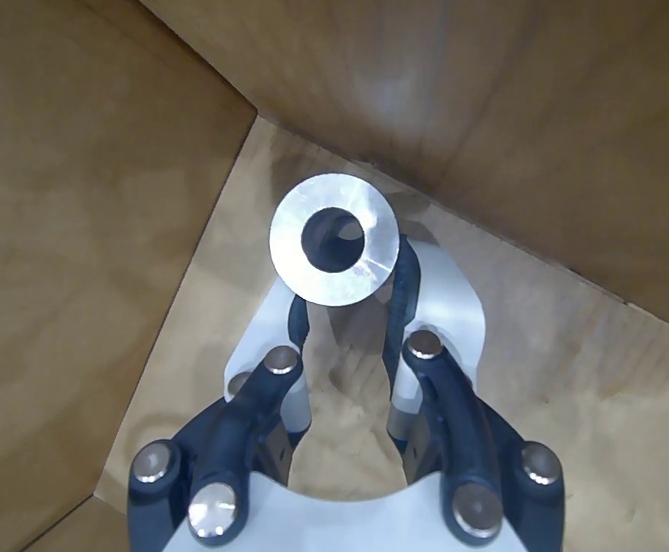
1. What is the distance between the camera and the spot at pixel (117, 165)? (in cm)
11.1 cm
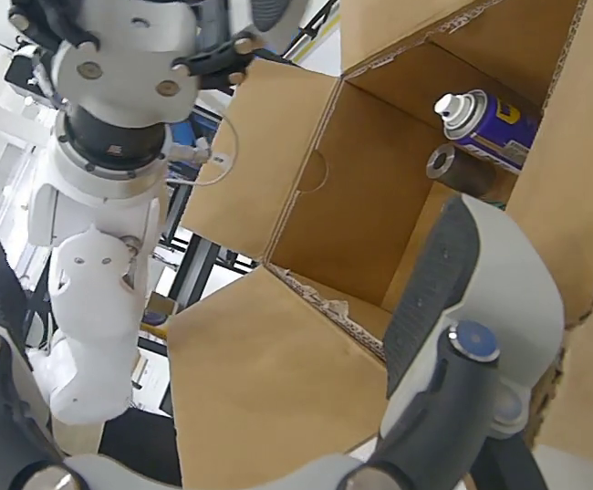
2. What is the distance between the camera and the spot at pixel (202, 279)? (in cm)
102.8 cm
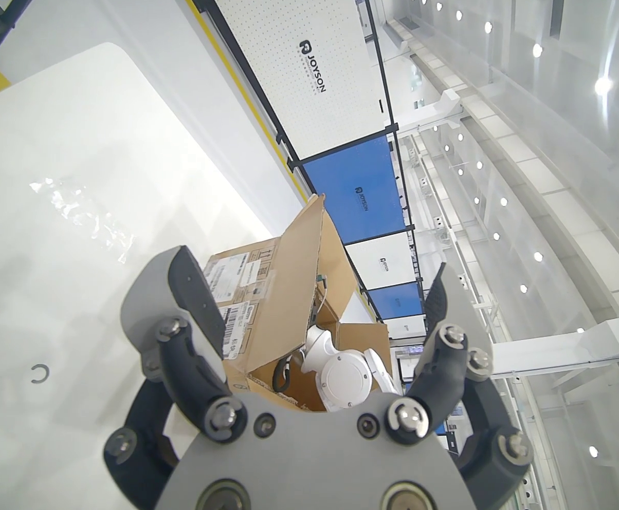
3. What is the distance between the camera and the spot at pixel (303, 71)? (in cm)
200.1 cm
